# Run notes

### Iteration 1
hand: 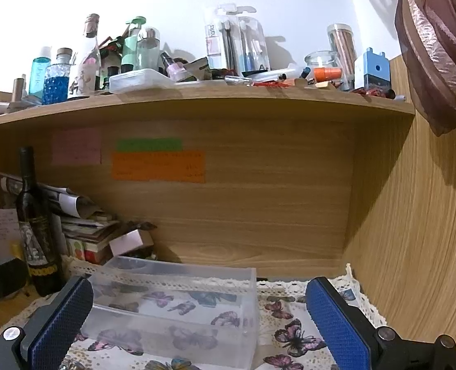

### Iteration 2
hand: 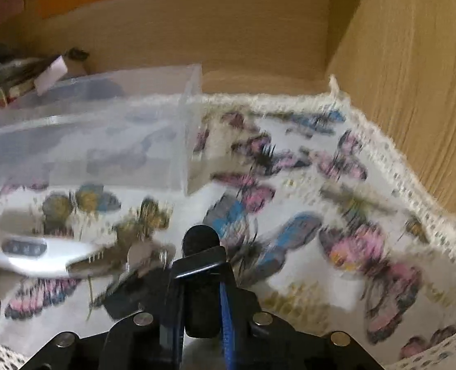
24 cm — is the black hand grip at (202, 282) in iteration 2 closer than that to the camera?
Yes

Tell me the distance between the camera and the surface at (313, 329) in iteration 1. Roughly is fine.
The depth is 34 cm.

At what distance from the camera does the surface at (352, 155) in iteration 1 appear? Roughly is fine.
Depth: 50 cm.

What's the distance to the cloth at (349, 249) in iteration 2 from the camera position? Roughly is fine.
15 cm, roughly.

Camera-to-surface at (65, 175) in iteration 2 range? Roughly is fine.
That's 20 cm.

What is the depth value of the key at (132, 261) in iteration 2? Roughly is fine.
15 cm.

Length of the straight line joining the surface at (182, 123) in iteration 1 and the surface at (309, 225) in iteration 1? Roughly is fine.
approx 34 cm

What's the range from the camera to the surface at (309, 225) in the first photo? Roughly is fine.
Maybe 52 cm.

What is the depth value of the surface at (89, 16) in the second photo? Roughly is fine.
Roughly 33 cm from the viewpoint.

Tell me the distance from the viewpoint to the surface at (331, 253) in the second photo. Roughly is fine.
Around 15 cm.

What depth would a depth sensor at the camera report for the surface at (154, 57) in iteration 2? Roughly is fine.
I'd say 39 cm.

